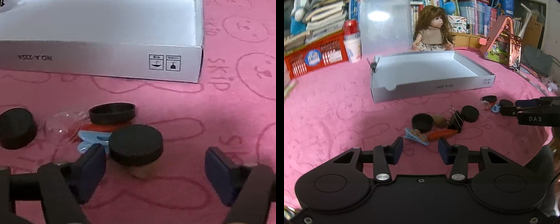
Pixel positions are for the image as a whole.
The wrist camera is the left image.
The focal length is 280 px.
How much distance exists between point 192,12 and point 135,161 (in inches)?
10.47

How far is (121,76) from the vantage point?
246mm

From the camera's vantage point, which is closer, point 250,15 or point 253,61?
point 253,61

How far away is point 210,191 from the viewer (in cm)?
16.0

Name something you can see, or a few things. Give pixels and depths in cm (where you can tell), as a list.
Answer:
- light blue clip (92,139)
- black disc-topped cork stopper (136,148): 16.3 cm
- clear plastic dome (65,126)
- low black ring-shaped lid (112,113)
- shallow white cardboard box (86,25): 33.2 cm

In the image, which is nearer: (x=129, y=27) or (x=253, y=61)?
(x=253, y=61)

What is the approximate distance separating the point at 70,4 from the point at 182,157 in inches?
12.41

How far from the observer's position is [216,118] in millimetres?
208

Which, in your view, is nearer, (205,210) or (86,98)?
(205,210)

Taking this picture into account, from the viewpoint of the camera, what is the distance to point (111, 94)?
0.23 m

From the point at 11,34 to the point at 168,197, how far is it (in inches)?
11.21

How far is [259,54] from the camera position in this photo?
0.28 metres

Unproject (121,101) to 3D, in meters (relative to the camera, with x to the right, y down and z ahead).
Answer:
(-0.013, -0.008, 0.226)

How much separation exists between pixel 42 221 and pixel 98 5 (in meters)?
0.32

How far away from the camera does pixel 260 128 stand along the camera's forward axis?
0.20m

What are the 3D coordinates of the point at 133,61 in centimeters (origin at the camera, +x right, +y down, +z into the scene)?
(-0.4, -4.2, 23.2)

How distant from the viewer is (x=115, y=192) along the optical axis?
16.4 cm

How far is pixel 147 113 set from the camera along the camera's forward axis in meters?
0.21
